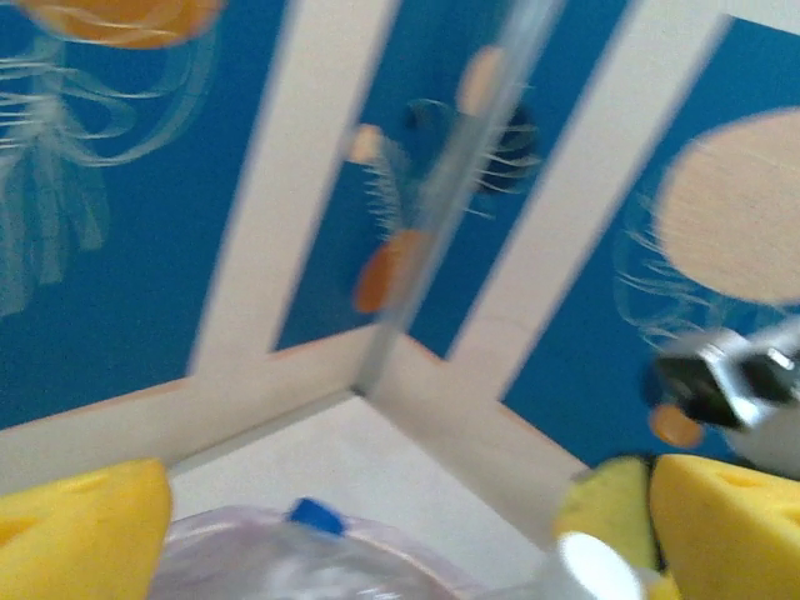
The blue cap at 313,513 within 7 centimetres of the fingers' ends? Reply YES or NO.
NO

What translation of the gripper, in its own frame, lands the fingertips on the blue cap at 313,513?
left by 4.6 centimetres, down by 13.1 centimetres, forward by 10.6 centimetres

